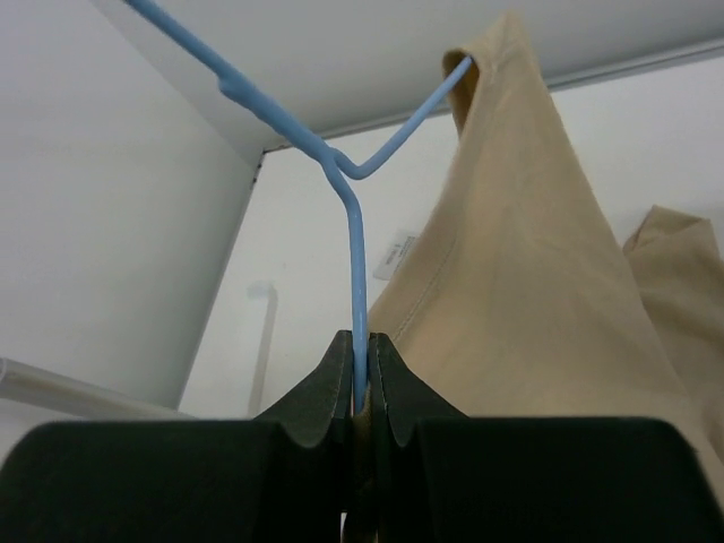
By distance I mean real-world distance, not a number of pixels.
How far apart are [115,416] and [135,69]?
539 mm

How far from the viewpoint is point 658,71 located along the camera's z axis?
480 millimetres

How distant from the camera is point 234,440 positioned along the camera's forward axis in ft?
0.12

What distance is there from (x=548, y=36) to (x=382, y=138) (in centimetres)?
23.4

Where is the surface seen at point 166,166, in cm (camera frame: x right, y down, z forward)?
(-31.7, -17.2, 69.0)

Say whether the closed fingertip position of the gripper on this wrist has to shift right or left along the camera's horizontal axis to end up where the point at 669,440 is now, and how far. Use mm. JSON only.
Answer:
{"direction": "right", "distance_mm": 25}

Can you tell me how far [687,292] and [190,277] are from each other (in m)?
0.66

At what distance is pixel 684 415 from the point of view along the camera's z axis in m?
0.30

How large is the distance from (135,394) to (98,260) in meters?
0.19

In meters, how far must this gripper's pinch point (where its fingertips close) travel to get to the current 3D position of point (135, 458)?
0.12

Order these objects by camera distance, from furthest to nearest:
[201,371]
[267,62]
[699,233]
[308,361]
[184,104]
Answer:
[184,104]
[267,62]
[201,371]
[308,361]
[699,233]

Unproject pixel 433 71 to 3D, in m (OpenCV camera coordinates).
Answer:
(0.085, -0.274, 0.592)

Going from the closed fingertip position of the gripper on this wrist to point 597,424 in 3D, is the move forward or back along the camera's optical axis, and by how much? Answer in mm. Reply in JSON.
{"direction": "back", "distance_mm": 116}

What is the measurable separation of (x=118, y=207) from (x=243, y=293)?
22.0 cm

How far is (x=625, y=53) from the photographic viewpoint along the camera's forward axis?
52.4cm

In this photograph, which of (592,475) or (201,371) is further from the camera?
(201,371)

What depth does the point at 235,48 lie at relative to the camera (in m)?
0.62

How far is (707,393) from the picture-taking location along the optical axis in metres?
0.31

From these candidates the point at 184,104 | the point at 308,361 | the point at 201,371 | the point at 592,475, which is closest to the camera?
the point at 592,475

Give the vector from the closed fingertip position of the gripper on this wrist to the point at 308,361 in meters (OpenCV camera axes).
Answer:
(-0.066, 0.073, 0.348)

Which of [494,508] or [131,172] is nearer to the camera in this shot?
[494,508]

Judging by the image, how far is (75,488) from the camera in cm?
3.0

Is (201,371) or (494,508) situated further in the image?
(201,371)

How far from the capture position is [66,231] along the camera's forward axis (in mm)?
553

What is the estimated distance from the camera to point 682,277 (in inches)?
14.40

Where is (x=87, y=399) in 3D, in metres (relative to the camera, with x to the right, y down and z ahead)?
(-0.209, 0.091, 0.325)

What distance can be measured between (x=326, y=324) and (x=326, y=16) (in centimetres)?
38.4
